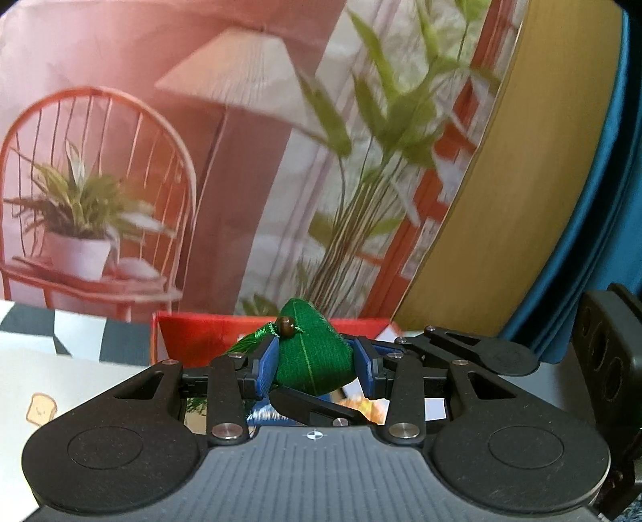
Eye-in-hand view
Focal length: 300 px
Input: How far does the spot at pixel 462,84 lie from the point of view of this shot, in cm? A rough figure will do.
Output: 44 cm.
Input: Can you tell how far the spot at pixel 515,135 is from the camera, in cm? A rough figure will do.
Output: 49 cm.
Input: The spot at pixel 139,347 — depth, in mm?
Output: 351 mm.
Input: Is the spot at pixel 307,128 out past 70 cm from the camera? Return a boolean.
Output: False
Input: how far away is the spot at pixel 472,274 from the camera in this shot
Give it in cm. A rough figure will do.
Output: 64 cm.
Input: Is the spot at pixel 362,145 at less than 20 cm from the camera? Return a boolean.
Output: False
